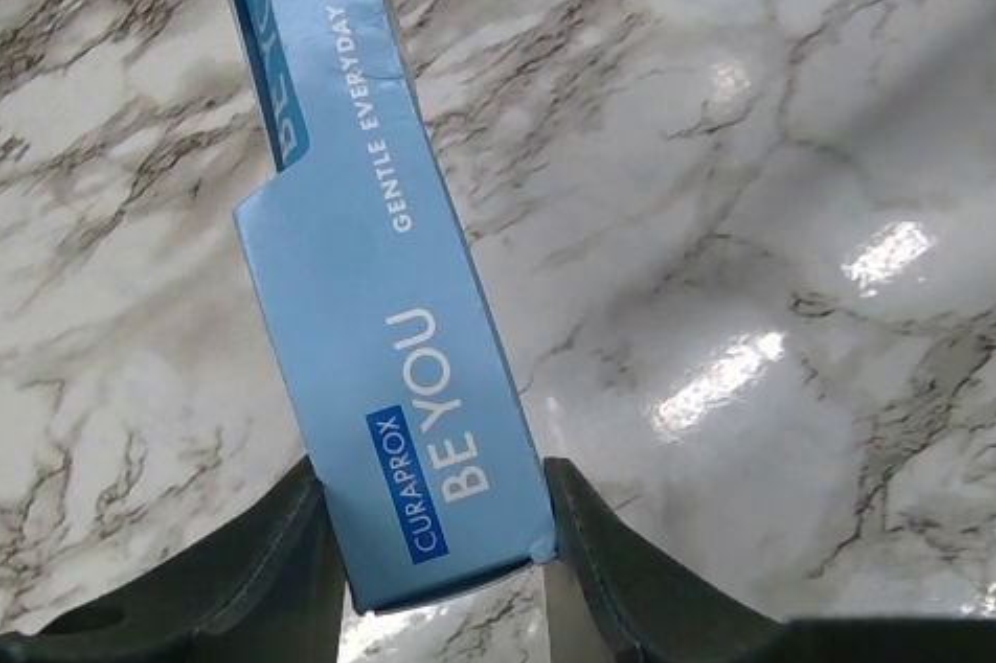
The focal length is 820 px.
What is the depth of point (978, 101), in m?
0.258
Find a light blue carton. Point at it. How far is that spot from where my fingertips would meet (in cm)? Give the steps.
Where the fingertips would meet: pixel (453, 477), depth ~ 14.9 cm
Light blue carton: pixel (383, 337), depth ~ 11.8 cm
Ahead = object depth - fingertip depth = 11.8 - 14.9 = -3.1 cm
Right of the fingertips ~ -0.9 cm
Down from the fingertips ~ -2.4 cm
Straight-line distance = sqrt(ahead**2 + right**2 + down**2) = sqrt((-3.1)**2 + (-0.9)**2 + (-2.4)**2) = 4.0 cm
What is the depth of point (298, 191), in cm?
12.0
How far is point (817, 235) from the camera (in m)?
0.254
